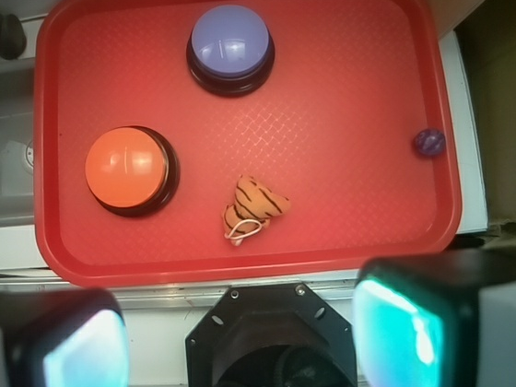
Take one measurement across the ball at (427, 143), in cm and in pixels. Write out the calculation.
Physical size ~ 3.3 cm
Edge pixels: (413, 143), (445, 143)
Apparent size = 445 - 413 = 32 px
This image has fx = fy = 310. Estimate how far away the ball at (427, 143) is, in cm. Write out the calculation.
Depth = focal length * physical size / apparent size = 310 * 3.3 / 32 = 32.0 cm
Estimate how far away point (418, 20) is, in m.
0.34
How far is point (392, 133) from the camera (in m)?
0.34
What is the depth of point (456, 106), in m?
0.35
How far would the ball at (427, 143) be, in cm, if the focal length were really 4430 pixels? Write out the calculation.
Depth = focal length * physical size / apparent size = 4430 * 3.3 / 32 = 456.8 cm
